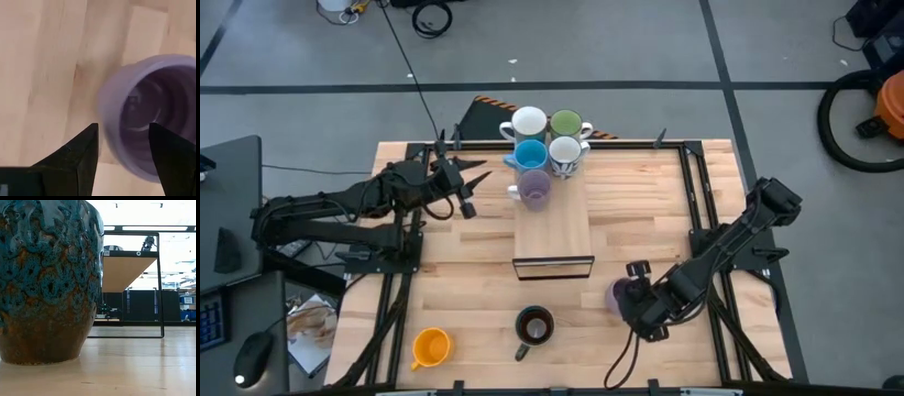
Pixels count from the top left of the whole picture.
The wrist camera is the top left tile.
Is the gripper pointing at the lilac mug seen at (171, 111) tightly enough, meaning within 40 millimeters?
nope

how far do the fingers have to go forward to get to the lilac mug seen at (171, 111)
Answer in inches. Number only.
2.6

